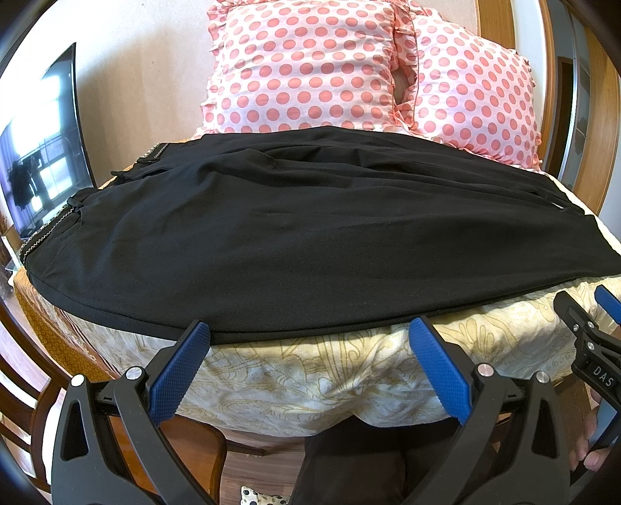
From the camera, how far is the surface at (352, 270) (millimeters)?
144 mm
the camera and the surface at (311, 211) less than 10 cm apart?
no
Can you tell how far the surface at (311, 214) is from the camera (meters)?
0.20 m
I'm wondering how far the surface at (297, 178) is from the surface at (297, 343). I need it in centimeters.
19 cm
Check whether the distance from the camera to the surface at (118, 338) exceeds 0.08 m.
yes
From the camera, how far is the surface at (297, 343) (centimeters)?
11 cm
